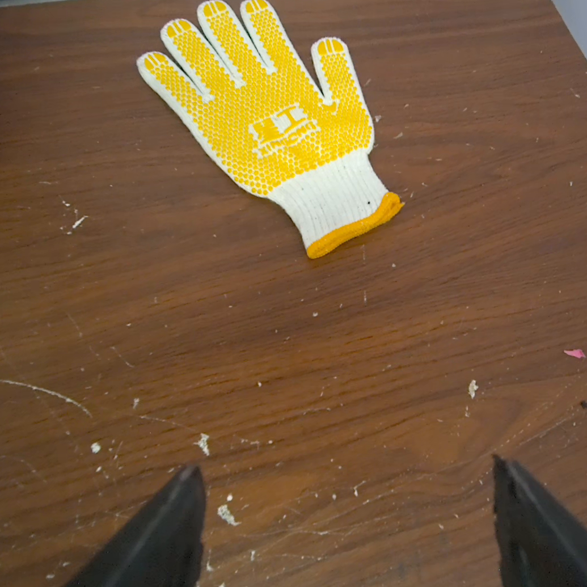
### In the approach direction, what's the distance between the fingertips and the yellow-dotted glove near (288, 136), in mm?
232 millimetres

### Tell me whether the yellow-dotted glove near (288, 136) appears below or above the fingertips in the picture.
above

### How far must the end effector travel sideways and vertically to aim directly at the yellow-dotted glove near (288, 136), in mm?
left 38 millimetres, then up 45 millimetres

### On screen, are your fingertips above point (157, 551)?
yes

